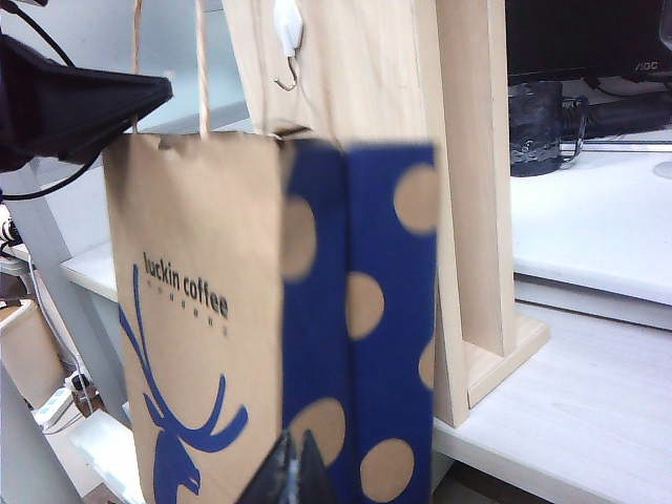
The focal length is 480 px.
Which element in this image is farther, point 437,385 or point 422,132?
point 437,385

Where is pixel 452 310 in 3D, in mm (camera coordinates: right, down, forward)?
(68, 37, 296)

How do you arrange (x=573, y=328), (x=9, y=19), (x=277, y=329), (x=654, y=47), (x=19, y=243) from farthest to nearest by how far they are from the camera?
(x=19, y=243)
(x=9, y=19)
(x=654, y=47)
(x=573, y=328)
(x=277, y=329)

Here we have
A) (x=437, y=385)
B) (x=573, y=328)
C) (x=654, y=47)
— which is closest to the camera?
(x=437, y=385)

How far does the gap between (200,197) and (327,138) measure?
120 mm

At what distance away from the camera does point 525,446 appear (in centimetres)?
30.5

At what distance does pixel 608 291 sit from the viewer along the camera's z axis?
381mm

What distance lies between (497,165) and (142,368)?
10.73 inches

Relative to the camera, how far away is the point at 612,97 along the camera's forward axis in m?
0.684

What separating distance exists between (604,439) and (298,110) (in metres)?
0.292

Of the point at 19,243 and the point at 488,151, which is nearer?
the point at 488,151

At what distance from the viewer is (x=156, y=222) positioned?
268 millimetres

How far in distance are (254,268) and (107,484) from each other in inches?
28.30

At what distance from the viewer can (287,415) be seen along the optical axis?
0.207 meters

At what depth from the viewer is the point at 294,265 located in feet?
0.635

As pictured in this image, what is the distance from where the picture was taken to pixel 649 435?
29.4 cm

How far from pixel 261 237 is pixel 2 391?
0.764 m

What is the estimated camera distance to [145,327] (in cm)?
31.2

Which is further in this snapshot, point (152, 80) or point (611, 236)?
point (611, 236)

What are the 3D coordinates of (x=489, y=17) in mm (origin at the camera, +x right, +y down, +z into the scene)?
(81, -127, 262)

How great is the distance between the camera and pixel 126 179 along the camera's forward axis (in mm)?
291

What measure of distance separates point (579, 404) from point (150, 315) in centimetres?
28.9

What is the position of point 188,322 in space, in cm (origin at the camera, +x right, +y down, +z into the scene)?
(-8.3, 3.9, 25.9)
